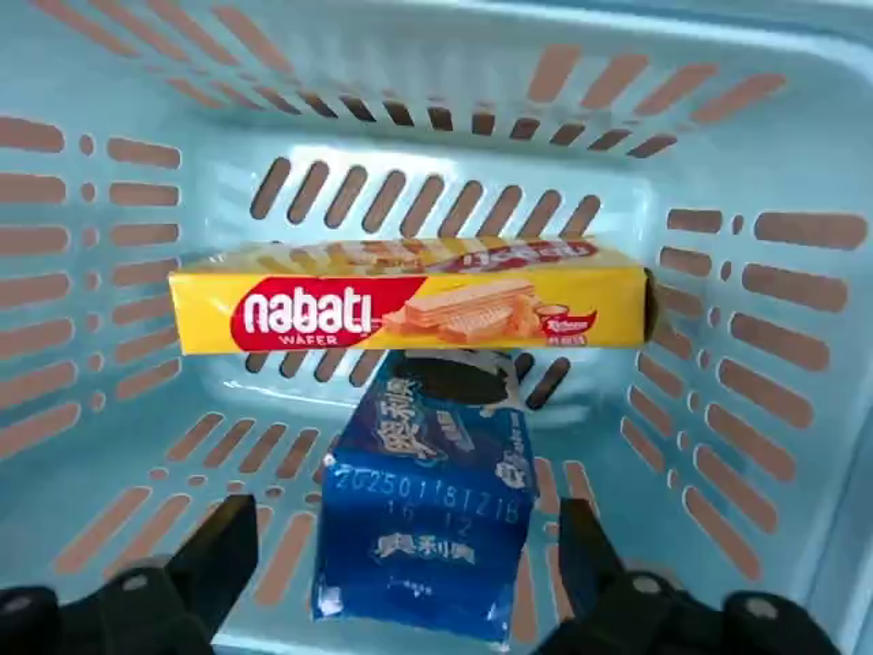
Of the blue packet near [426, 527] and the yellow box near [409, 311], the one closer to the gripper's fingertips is the blue packet.
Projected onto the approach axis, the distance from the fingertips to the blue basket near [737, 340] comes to 5.6 cm.
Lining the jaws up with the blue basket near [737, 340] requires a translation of 12.3 cm right and 4.2 cm up.
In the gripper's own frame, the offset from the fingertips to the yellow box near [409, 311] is 0.4 cm left, 5.2 cm up and 6.4 cm forward.
